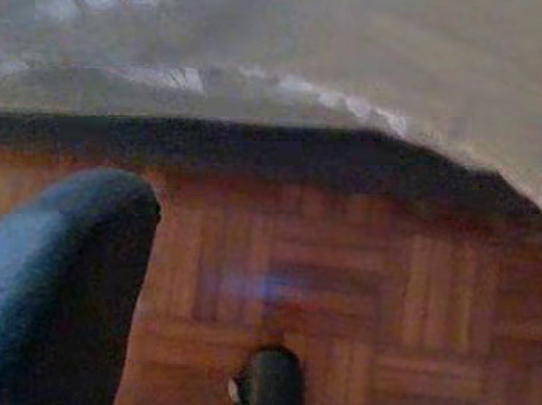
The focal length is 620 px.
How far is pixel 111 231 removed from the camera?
0.085 m

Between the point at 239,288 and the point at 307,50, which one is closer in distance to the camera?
the point at 307,50

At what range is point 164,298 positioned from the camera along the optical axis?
2.308ft

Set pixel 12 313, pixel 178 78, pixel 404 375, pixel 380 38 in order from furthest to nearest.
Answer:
pixel 404 375
pixel 178 78
pixel 380 38
pixel 12 313

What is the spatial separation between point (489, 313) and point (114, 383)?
656 millimetres

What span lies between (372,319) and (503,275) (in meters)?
0.160

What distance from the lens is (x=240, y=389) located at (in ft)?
2.307

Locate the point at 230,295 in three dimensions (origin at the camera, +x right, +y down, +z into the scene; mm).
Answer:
(-44, 105, 699)

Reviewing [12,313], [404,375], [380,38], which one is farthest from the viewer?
[404,375]

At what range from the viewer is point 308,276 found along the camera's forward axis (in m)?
0.696

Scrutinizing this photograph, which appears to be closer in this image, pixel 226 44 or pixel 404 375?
pixel 226 44

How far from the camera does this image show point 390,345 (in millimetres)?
684

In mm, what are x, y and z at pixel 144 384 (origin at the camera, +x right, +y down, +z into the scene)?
(-138, 204, 694)

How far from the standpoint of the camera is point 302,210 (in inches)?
27.57

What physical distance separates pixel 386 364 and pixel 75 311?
0.653 metres

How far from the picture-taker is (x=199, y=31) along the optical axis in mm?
247

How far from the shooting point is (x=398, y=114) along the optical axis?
25.9cm

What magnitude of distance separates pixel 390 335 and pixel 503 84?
51.5 centimetres

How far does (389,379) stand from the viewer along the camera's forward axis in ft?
2.234

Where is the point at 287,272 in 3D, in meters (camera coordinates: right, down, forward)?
(0.021, 0.080, 0.699)

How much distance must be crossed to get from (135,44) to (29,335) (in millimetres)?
216

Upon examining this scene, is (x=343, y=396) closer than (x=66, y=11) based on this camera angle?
No

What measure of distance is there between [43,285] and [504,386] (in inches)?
27.42
